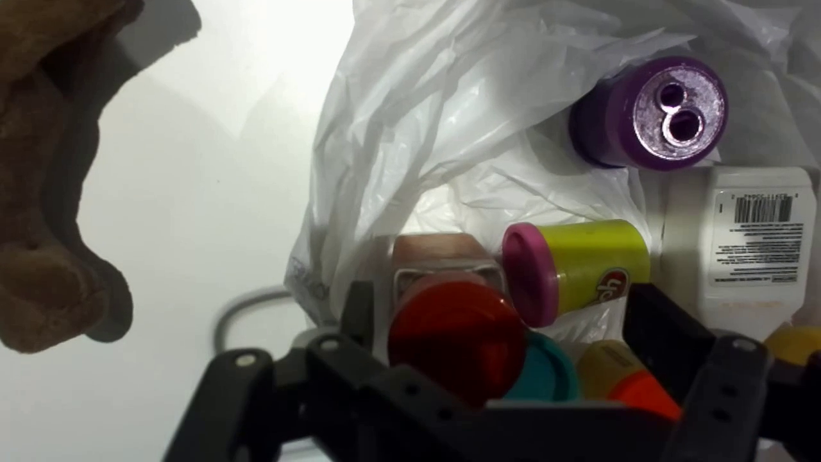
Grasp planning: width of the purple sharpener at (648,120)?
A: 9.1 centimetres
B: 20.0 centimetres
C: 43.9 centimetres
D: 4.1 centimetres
D
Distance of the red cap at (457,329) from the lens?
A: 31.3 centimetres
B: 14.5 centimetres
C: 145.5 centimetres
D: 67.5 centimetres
B
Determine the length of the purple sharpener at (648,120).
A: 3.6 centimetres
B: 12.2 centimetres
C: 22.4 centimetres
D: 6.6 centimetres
D
